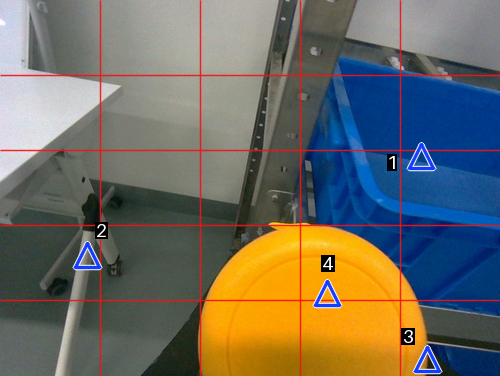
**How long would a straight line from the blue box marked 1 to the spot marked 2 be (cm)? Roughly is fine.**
84 centimeters

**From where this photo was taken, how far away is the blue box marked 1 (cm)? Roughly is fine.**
59 centimeters

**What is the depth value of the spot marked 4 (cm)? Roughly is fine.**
6 centimeters

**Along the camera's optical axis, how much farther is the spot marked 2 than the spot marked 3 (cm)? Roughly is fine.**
79 centimeters

